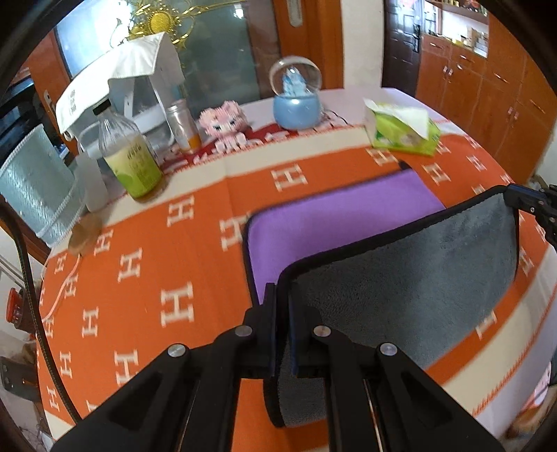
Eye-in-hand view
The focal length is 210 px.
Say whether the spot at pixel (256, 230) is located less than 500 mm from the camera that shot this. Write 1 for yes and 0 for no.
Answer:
1
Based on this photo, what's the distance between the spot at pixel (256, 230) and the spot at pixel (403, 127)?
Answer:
roughly 292 mm
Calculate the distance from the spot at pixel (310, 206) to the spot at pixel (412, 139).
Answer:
roughly 236 mm
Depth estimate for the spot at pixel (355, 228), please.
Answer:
roughly 243 mm
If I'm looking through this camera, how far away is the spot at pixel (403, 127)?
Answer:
roughly 277 mm
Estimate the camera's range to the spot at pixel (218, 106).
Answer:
roughly 572 mm
